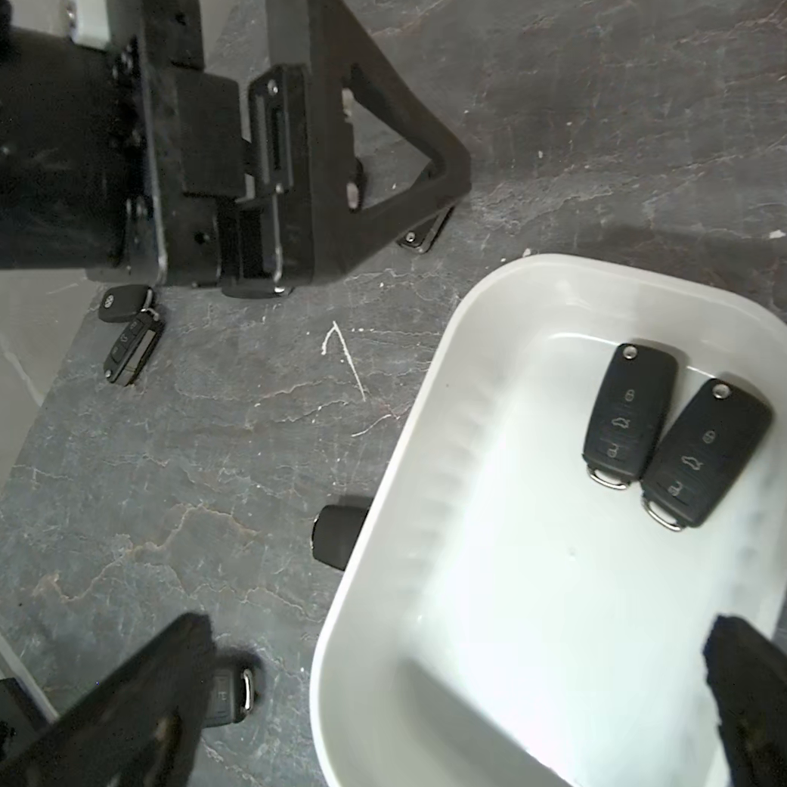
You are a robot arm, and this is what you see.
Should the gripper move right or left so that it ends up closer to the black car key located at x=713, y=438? Right.
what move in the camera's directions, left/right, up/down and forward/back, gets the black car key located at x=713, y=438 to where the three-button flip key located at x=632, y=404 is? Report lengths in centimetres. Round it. Left by 3 cm, up by 1 cm, forward by 2 cm.
